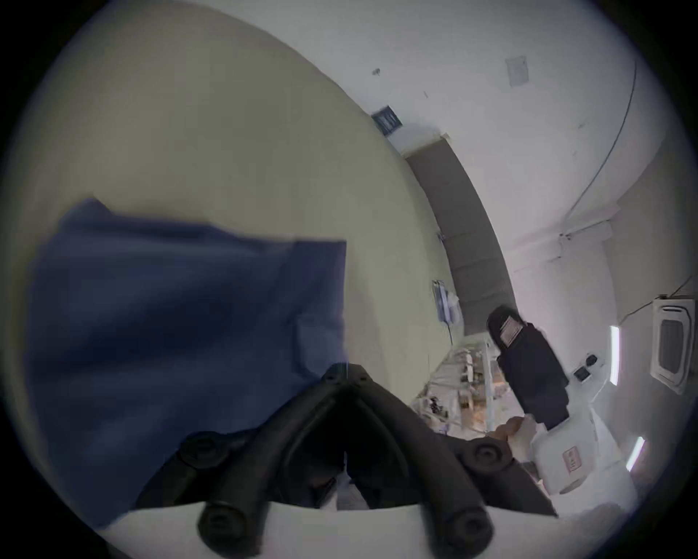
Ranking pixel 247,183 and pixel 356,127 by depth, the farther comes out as pixel 356,127.
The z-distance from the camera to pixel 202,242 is 12 centimeters.
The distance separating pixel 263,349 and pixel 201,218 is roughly 11 centimeters.
